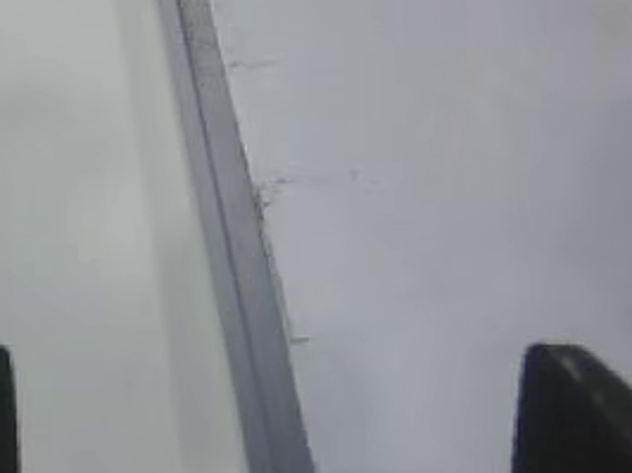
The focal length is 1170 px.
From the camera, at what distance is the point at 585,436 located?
10.1 centimetres

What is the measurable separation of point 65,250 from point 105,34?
8.5cm

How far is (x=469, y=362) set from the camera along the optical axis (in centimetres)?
32.6

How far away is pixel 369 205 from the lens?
1.157ft

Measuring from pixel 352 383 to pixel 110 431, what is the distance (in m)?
0.066

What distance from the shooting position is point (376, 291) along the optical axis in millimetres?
338

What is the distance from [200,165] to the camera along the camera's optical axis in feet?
1.184

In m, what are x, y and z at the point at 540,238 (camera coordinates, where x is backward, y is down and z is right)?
(-0.346, 0.000, 0.065)

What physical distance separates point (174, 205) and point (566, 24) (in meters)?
0.144

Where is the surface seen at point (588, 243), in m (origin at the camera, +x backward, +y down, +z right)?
(-0.345, 0.002, 0.078)

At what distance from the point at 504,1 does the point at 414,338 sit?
0.131m

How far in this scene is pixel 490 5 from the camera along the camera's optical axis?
1.290 ft

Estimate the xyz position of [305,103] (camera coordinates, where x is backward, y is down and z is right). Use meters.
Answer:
(-0.373, -0.043, -0.003)

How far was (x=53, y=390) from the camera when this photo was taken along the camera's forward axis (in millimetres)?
323

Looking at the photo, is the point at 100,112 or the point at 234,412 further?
the point at 100,112

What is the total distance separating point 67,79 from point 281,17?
75 mm

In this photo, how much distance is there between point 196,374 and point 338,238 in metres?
0.058

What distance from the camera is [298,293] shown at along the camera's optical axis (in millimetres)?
337

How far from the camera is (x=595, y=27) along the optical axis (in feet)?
1.273
